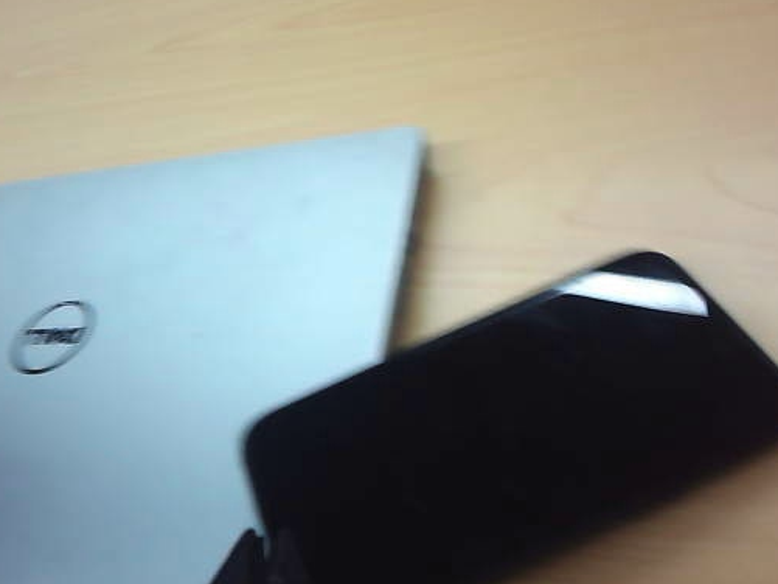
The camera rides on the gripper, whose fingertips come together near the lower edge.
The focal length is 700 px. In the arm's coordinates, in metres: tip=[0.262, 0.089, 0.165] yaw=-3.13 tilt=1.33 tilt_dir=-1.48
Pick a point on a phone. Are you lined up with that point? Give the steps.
Phone: pixel (530, 443)
Where the gripper would land if lowered straight down: below the picture
Gap right in the picture ≈ 0.035 m
Gap up in the picture ≈ 0.078 m
Picture right, in the arm's axes = (cos(yaw), sin(yaw)) = (cos(-3.13), sin(-3.13)) = (-1.000, -0.012)
Picture up, in the arm's axes = (-sin(yaw), cos(yaw)) = (0.012, -1.000)
Move = gap right * picture right + gap up * picture up = 0.035 * (-1.000, -0.012) + 0.078 * (0.012, -1.000) = (-0.034, -0.078) m
New position = tip + move = (0.262, 0.089) + (-0.034, -0.078) = (0.228, 0.011) m
Distance to move = sqrt((-0.034)^2 + (-0.078)^2) = 0.085 m
Lined up (within 0.02 m)? 0.085 >= 0.02, so no
